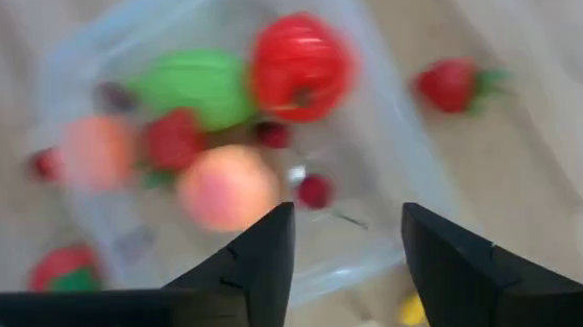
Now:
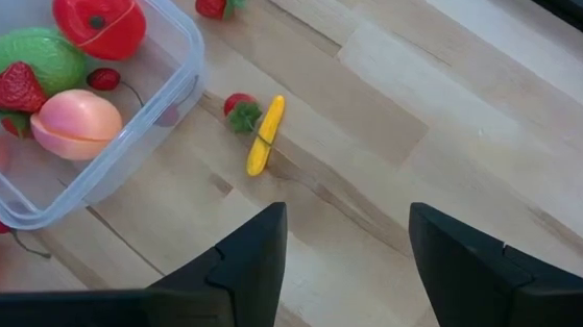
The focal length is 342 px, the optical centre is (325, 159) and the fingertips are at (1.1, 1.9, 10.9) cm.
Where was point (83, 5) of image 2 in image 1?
[288, 68]
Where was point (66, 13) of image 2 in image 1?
[265, 73]
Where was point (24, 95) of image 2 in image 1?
[181, 155]
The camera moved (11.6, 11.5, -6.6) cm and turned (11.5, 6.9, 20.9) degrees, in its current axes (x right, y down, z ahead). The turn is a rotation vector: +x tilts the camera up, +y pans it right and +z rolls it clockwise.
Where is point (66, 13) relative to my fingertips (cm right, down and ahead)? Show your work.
In image 1: (265, 73)
Lens distortion: small
Corrected for the turn = (265, 73) rotated by (-11.5, -6.9, -20.9) degrees = (209, 175)
Shift in y = 175 - 13 = 162 px
Pixels from centre = 175 - 159 = 16 px
Depth = (focal length · move down - pixels from centre · move ahead) / shift = (342 · 11.5 - 16 · (-6.6)) / 162 = (3933 - (-105.6)) / 162 = 4038.6 / 162 = 24.9 cm
Right of the camera ≈ -19.2 cm
Down from the camera ≈ -10.9 cm
Offset = (right, down, depth) - fingertips = (-19.2, -10.9, 24.9) - (1.1, 1.9, 10.9) = (-20.3, -12.8, 14.0) cm
Is that point where the fingertips would close? no
